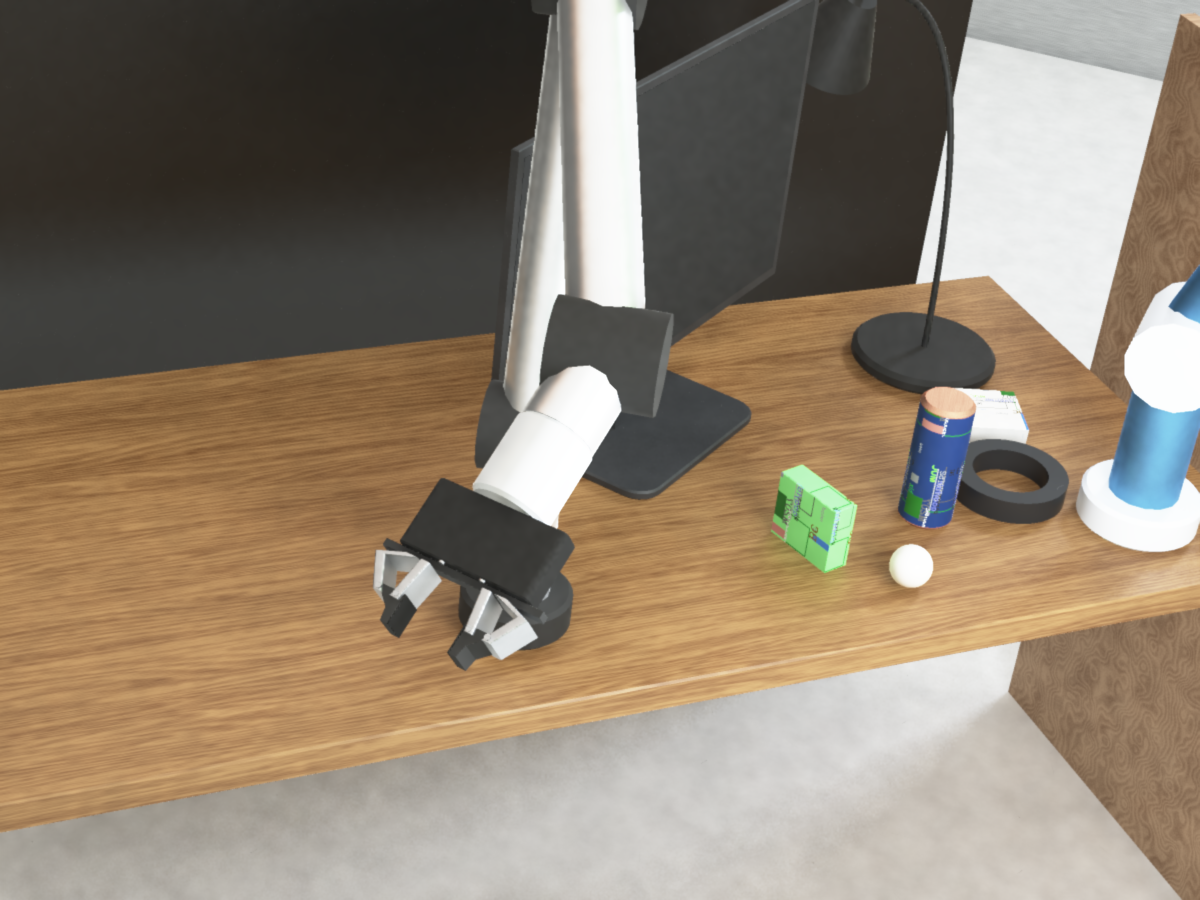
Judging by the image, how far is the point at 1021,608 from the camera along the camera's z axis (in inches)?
82.39

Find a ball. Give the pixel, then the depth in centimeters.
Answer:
(911, 566), 207.7 centimeters

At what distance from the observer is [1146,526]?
2.17m

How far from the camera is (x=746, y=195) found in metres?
2.29

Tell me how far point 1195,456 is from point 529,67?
0.90 meters

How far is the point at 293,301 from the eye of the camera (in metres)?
2.49

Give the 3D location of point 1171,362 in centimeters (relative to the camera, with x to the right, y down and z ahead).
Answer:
(52.7, -8.1, 209.1)

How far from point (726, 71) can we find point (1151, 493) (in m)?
0.57

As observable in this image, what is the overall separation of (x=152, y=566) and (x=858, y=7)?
934 millimetres

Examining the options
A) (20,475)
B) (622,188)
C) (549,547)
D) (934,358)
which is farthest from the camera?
(934,358)

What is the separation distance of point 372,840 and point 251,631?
2.730ft

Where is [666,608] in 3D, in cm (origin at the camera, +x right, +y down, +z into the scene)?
(6.0, 14.2, 203.7)

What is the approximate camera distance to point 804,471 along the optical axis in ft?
6.96

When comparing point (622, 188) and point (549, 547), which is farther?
point (622, 188)

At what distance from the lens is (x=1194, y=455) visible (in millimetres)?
2639

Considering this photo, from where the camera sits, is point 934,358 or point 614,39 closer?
point 614,39

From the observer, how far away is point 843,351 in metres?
2.46

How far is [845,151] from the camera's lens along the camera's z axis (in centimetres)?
267.1
